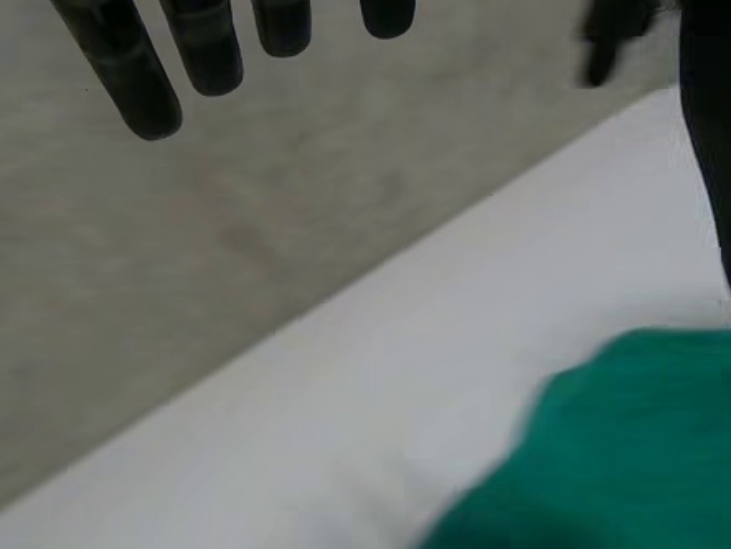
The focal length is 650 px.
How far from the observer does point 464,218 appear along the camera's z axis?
75.8 centimetres

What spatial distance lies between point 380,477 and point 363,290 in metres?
0.345

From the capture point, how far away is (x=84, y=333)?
2.070 feet

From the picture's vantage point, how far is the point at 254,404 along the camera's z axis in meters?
0.544

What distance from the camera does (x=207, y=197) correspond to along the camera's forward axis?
0.666 metres

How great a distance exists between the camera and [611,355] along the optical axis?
341 millimetres

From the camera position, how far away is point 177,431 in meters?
0.576

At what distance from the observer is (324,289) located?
0.725 metres

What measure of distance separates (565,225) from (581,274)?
0.392ft

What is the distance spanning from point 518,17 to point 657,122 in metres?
0.218

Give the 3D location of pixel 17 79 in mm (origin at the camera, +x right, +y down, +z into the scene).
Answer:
(-308, -173, 592)

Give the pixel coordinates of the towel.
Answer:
(703,520)

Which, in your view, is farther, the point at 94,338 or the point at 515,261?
the point at 94,338

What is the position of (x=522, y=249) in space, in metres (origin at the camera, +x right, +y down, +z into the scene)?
(0.138, -0.022, 0.565)

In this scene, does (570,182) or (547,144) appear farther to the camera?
(547,144)

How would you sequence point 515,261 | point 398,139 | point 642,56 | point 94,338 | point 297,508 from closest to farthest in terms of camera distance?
point 297,508, point 515,261, point 94,338, point 398,139, point 642,56

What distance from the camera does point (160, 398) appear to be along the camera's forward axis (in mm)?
665

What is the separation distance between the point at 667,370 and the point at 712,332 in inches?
1.39
